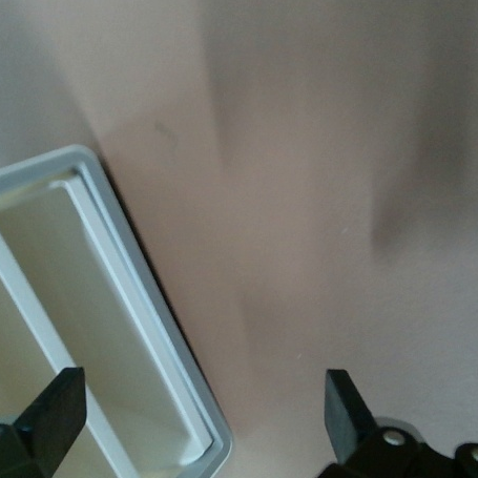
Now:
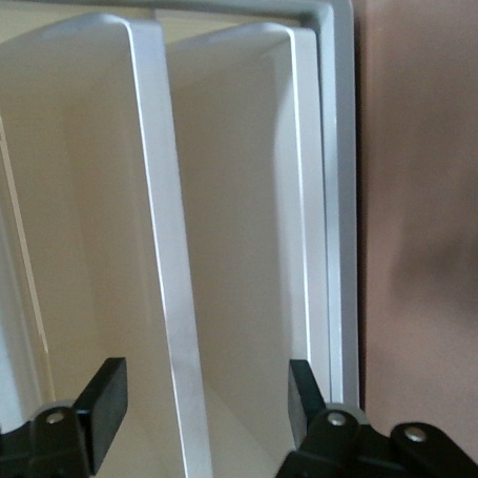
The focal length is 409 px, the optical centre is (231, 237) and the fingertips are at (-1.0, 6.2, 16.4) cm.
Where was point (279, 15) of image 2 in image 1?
[56, 175]
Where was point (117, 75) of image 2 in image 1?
out of view
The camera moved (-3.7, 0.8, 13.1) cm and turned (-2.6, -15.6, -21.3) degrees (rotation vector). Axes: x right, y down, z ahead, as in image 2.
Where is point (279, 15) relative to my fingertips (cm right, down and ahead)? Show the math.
In image 1: (56, 175)
Lens distortion: small
With the camera's turn undone = (56, 175) rotated by (2.6, 15.6, 21.3) degrees = (208, 124)
Shift in y = 124 - 15 = 109 px
Pixels from centre = 124 - 237 = -113 px
Depth = (focal length * move down - pixels from centre * move ahead) / shift = (409 * 0.8 - (-113) * 13.1) / 109 = (327.2 - (-1480.3)) / 109 = 1807.5 / 109 = 16.6 cm
Right of the camera = (x - centre x) * depth / focal length = (279 - 231) * 16.6 / 409 = 1.9 cm
Down from the camera = (y - centre y) * depth / focal length = (15 - 237) * 16.6 / 409 = -9.0 cm
From the fingertips = (right, down, depth) - fingertips = (1.9, -9.0, 16.6) - (-1.0, 6.2, 16.4) = (2.9, -15.2, 0.2) cm
Is that point where the fingertips would close? no
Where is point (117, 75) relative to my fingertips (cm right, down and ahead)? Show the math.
In image 1: out of view, so can't triangulate
Estimated depth ≈ 15.8 cm
Right of the camera = (x - centre x) * depth / focal length = (117 - 231) * 15.8 / 409 = -4.4 cm
Down from the camera = (y - centre y) * depth / focal length = (75 - 237) * 15.8 / 409 = -6.3 cm
From the fingertips = (right, down, depth) - fingertips = (-4.4, -6.3, 15.8) - (-1.0, 6.2, 16.4) = (-3.4, -12.5, -0.6) cm
Is that point where the fingertips would close? no
